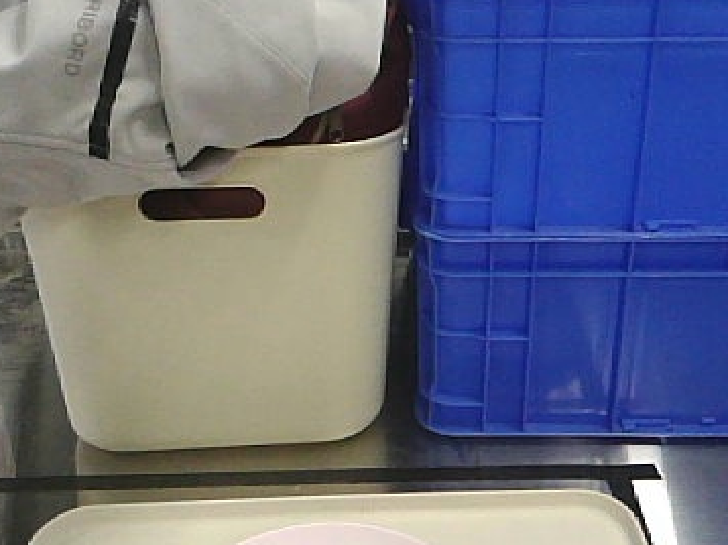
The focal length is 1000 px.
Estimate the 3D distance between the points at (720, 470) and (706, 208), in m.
0.19
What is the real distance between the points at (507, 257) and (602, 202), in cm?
7.2
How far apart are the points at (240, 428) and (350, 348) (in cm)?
9.7
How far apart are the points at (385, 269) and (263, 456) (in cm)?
16.5
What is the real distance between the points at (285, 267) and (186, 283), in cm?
6.5
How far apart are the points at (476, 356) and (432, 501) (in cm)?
10.8
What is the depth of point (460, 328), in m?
0.69
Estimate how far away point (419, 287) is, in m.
0.71
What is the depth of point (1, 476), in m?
0.70
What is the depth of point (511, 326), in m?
0.69
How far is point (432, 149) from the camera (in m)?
0.66
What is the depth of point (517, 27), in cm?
60.2
